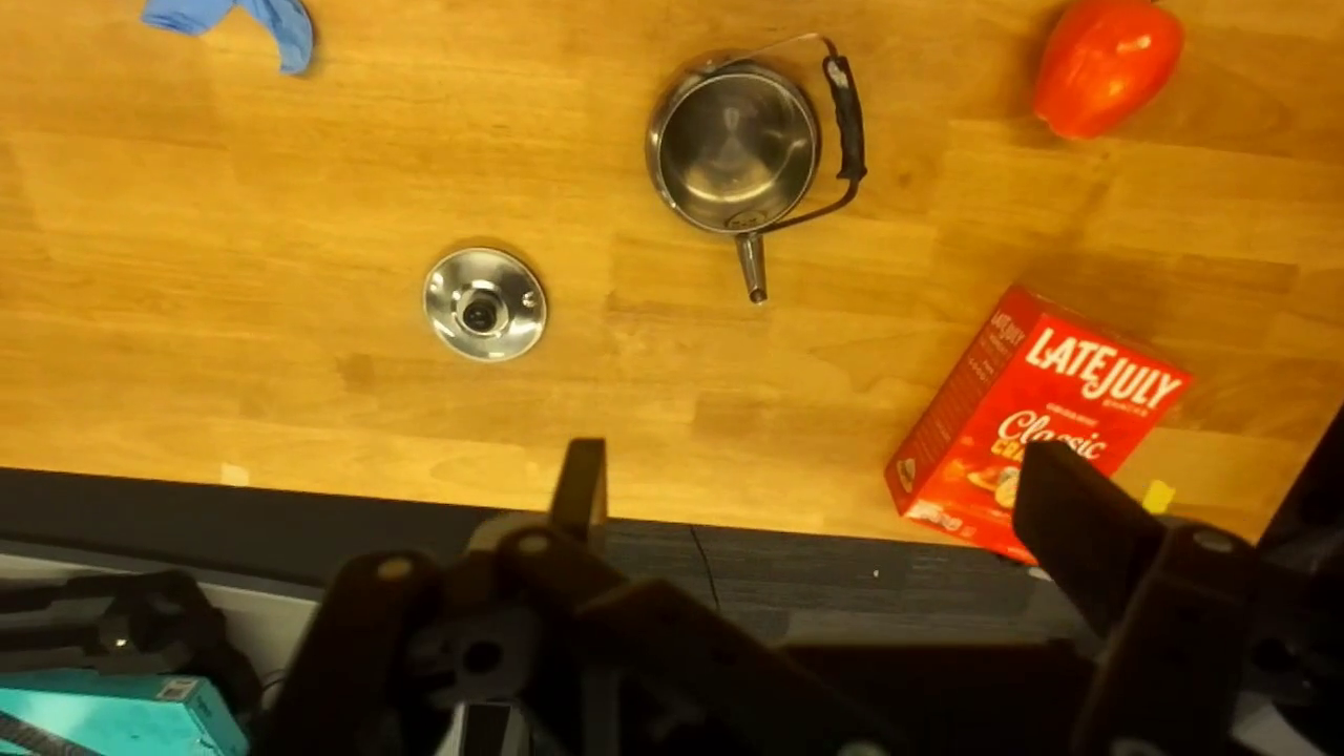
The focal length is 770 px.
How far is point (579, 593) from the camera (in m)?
0.101
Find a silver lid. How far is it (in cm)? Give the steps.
Location: (483, 290)
Edges: (424, 304), (545, 304)
Size in the image = 545 - 424 = 121 px
True size ≈ 9.3 cm
Distance = focal length · true size / size in the image = 770 · 9.3 / 121 = 59.2 cm
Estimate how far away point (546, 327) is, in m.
0.610
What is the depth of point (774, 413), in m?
0.648
